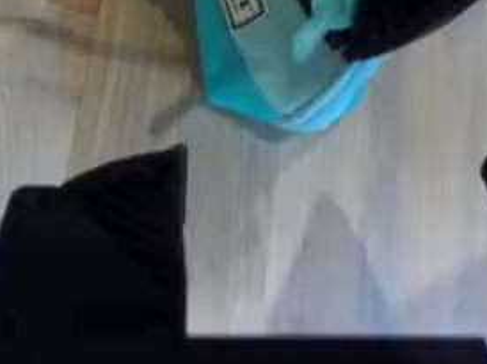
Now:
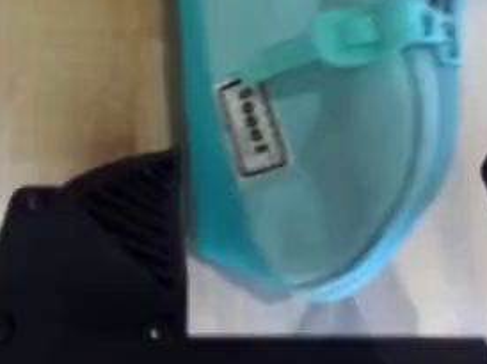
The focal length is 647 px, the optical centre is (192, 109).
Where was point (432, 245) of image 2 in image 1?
[364, 99]
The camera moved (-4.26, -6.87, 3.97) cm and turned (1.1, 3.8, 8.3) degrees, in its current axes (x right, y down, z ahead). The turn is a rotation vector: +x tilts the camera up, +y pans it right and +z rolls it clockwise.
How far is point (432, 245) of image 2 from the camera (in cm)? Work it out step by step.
Same point in image 1: (364, 99)
Lens distortion: small
With the camera's turn undone = (364, 99) rotated by (-1.1, -3.8, -8.3) degrees = (317, 90)
Shift in y = 90 - 245 = -155 px
Pixels from centre = 90 - 109 = -19 px
Depth = (focal length * move down - pixels from centre * move ahead) / shift = (647 * (-6.87) - (-19) * 3.97) / (-155) = (-4444.89 - (-75.43)) / (-155) = -4369.46 / (-155) = 28.2 cm
